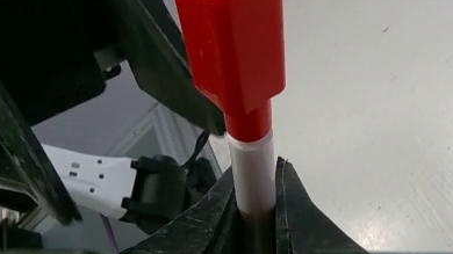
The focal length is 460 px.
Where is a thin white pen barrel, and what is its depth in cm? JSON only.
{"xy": [252, 158], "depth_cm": 9.5}
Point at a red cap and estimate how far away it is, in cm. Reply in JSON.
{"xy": [231, 29], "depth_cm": 6.8}
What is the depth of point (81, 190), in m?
0.502
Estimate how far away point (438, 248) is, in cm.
45.0
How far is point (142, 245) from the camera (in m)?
0.079
